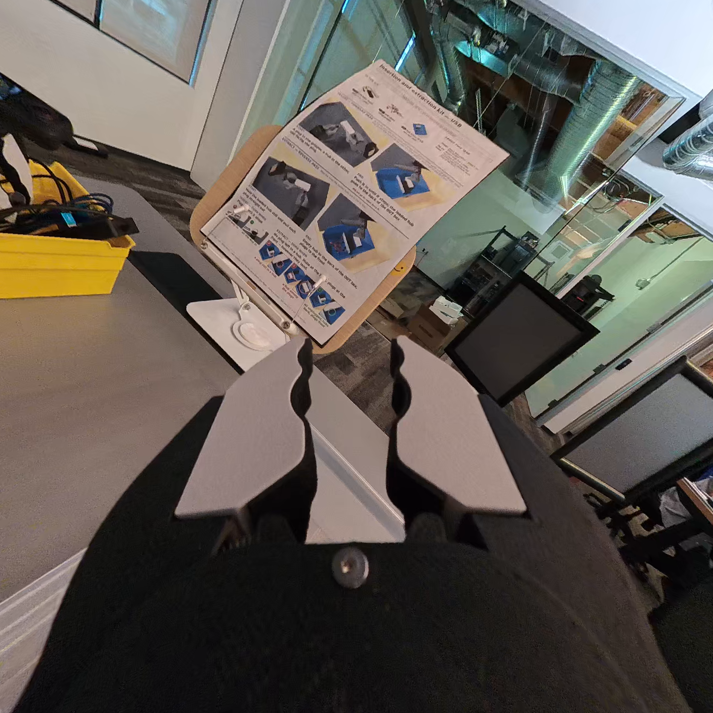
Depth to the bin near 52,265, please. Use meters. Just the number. 0.387
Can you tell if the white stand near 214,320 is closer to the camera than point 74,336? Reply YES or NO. NO
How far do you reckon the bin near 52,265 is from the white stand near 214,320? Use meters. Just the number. 0.228
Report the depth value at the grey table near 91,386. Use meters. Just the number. 0.365
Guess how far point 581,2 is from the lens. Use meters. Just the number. 1.840
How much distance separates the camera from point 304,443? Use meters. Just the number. 0.077
